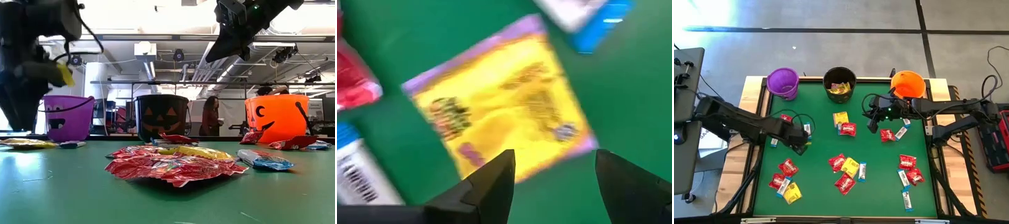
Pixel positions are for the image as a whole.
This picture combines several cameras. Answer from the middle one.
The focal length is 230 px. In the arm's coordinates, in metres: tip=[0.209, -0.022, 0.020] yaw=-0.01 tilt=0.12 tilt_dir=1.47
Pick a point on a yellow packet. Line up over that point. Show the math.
Yellow packet: at (501, 113)
Where the gripper would land: (554, 144)
Offset right in the image ≈ -0.029 m
Offset up in the image ≈ 0.020 m
Image right, in the arm's axes = (cos(yaw), sin(yaw)) = (cos(-0.01), sin(-0.01)) = (1.000, -0.010)
Image up, in the arm's axes = (-sin(yaw), cos(yaw)) = (0.010, 1.000)
Move = offset right * image right + offset up * image up = -0.029 * (1.000, -0.010) + 0.020 * (0.010, 1.000) = (-0.029, 0.020) m
Goal = tip + move = (0.209, -0.022) + (-0.029, 0.020) = (0.180, -0.002) m
Distance to move = sqrt((-0.029)^2 + 0.020^2) = 0.035 m
Already lined up (within 0.02 m)? 0.035 >= 0.02, so no
